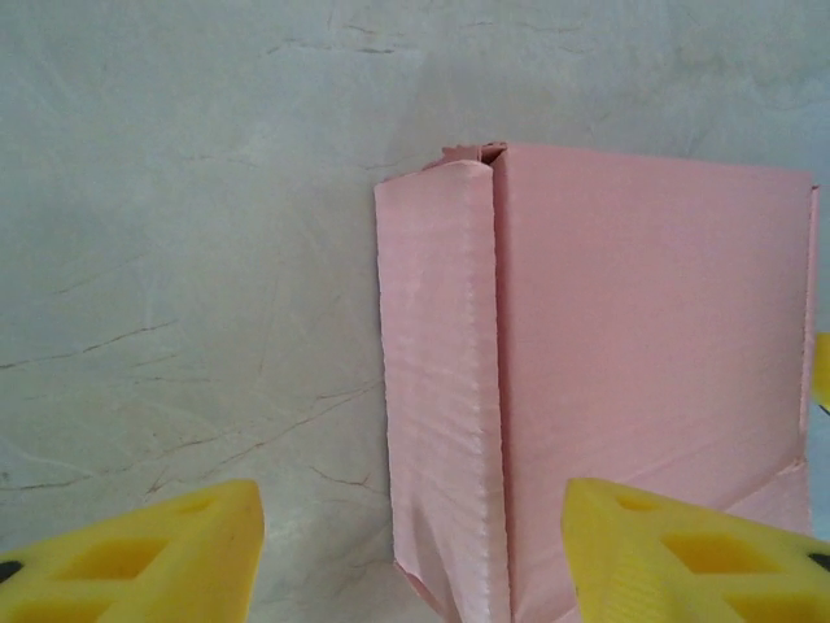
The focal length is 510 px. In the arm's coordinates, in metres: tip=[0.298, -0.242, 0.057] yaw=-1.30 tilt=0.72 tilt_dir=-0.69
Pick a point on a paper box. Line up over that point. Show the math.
Paper box: pixel (598, 314)
Going straight down, the gripper lands at: (319, 450)
Gap right in the image ≈ 0.048 m
Gap up in the image ≈ 0.033 m
Image right, in the arm's axes = (cos(yaw), sin(yaw)) = (cos(-1.30), sin(-1.30)) = (0.267, -0.964)
Image up, in the arm's axes = (-sin(yaw), cos(yaw)) = (0.964, 0.267)
Move = gap right × image right + gap up × image up = 0.048 × (0.267, -0.964) + 0.033 × (0.964, 0.267) = (0.045, -0.037) m
Goal = tip + move = (0.298, -0.242) + (0.045, -0.037) = (0.343, -0.279) m
Distance to move = √(0.045² + (-0.037)²) = 0.058 m
Already lined up (within 0.02 m)? 0.058 ≥ 0.02, so no
